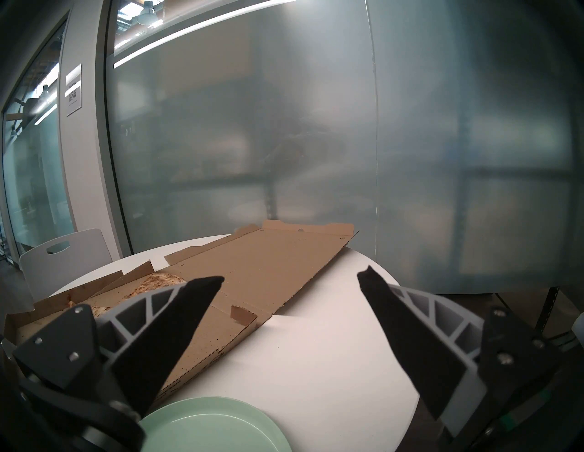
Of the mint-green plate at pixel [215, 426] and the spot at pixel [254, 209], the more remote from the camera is the spot at pixel [254, 209].
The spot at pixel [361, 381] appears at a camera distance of 25.1 cm.
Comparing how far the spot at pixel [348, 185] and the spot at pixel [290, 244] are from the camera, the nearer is the spot at pixel [290, 244].
